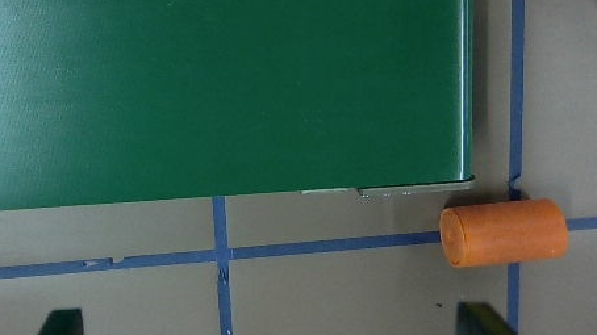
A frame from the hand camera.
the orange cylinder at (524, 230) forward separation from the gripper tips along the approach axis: 29.1 cm
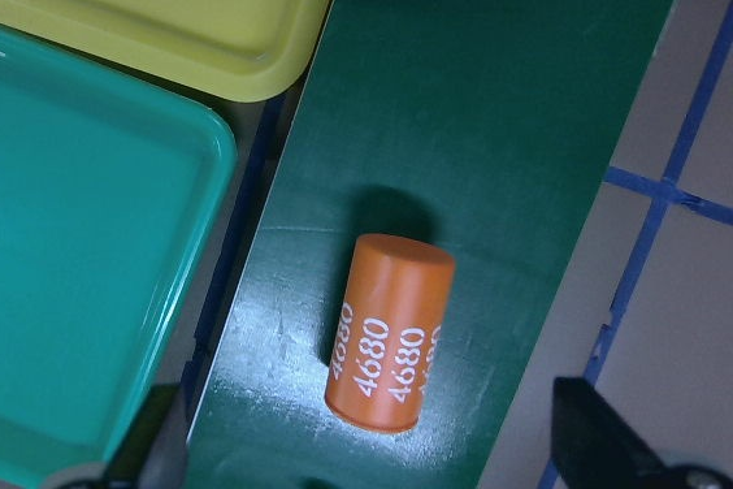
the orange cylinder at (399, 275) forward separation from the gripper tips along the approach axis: 9.8 cm
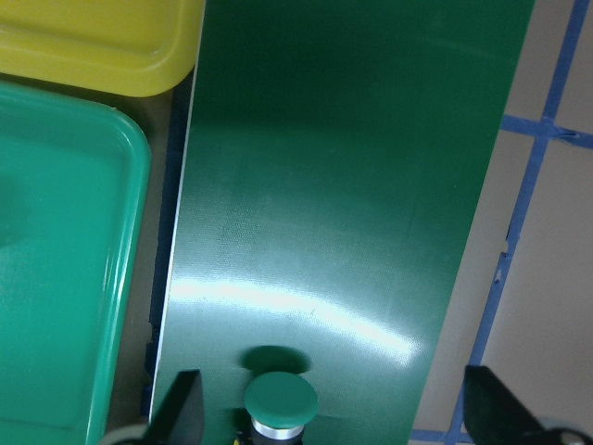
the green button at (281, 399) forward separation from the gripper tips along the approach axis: 6.1 cm
